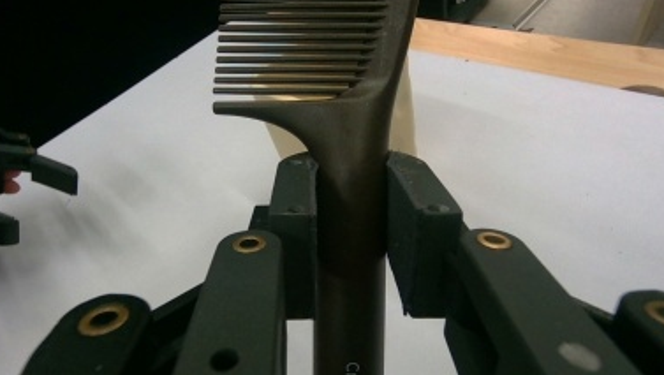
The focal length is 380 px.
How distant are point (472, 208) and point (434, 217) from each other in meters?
0.218

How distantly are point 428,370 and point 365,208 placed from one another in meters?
0.154

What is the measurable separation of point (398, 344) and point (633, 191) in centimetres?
18.7

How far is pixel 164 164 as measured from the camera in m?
0.407

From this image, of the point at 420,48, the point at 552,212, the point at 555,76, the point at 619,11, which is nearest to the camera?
the point at 552,212

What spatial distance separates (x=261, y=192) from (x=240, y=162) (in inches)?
2.13

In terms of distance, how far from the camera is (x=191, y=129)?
440mm

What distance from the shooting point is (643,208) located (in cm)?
24.8

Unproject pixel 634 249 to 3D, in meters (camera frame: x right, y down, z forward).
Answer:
(0.181, 0.037, 0.231)

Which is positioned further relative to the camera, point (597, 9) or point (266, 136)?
point (597, 9)

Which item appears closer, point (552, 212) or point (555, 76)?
point (552, 212)

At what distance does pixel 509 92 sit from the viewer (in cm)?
35.6

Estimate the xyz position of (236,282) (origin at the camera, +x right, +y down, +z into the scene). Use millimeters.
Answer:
(-16, 16, 62)

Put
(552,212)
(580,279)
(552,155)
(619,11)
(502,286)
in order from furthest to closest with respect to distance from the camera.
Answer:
(619,11), (552,155), (552,212), (580,279), (502,286)

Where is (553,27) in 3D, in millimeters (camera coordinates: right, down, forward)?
(938, -678, 1645)

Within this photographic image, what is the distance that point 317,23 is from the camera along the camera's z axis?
0.092m

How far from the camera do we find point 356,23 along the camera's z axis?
0.304 ft

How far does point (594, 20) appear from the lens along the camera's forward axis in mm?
1608

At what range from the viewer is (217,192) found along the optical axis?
0.354m

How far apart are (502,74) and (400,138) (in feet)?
0.586

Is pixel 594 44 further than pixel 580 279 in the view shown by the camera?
Yes

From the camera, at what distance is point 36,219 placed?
1.296 ft
